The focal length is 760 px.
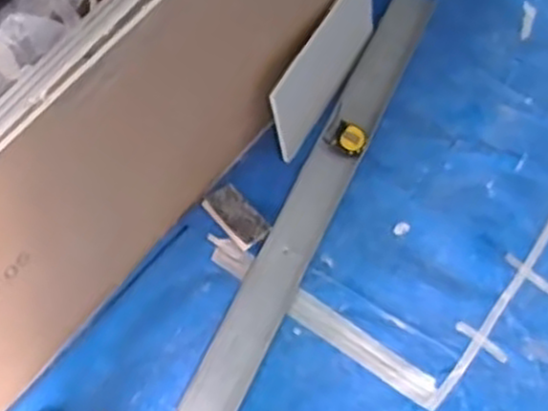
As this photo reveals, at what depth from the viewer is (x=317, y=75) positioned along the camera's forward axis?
1688mm

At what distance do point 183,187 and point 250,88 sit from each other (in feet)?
0.765

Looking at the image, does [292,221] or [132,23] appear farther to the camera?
[292,221]

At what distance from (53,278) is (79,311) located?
0.567 ft

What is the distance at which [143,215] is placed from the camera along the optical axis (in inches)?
55.89

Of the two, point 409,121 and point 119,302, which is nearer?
point 119,302

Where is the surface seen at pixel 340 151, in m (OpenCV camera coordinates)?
(0.142, -0.115, 1.627)

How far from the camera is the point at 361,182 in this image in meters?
1.616

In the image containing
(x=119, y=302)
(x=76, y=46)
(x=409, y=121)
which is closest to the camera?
(x=76, y=46)

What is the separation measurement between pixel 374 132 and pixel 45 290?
0.767 m

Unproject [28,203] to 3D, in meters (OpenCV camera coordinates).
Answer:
(-0.349, -0.003, 1.070)

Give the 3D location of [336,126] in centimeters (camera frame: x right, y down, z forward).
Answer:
(13.4, -17.0, 164.9)

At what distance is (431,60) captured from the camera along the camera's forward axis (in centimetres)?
171.5

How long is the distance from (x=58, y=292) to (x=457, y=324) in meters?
0.779

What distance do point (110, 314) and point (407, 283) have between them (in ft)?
1.964

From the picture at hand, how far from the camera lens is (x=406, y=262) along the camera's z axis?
1582 millimetres

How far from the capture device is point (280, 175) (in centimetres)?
160.6

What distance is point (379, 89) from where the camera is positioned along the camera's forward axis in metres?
1.678

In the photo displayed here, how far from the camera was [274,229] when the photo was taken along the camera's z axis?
1560 millimetres

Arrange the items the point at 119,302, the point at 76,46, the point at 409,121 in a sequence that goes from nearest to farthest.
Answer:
the point at 76,46, the point at 119,302, the point at 409,121

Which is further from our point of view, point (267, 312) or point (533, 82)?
point (533, 82)

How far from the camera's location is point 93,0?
3.298 ft

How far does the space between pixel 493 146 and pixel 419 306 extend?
40.1 cm
